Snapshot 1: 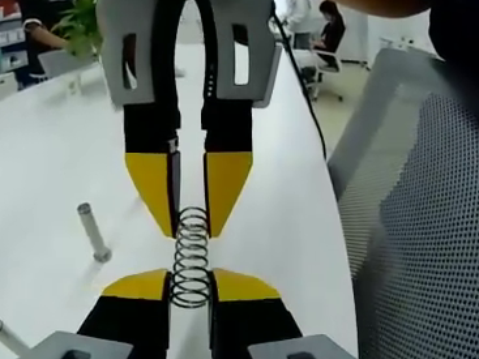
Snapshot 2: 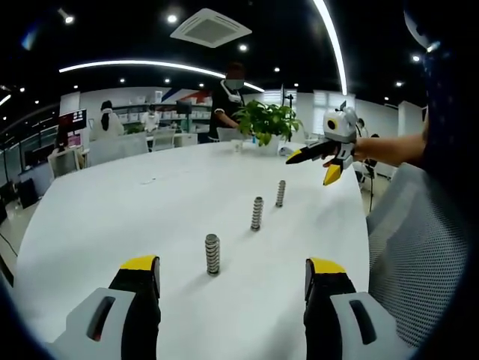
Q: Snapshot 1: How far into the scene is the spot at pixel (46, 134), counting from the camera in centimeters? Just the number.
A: 47.0
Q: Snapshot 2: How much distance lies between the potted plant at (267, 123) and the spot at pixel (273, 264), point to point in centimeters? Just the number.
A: 76.8
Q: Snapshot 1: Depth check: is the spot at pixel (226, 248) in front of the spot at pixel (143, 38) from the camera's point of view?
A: Nope.
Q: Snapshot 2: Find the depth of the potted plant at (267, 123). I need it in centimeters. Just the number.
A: 80.5
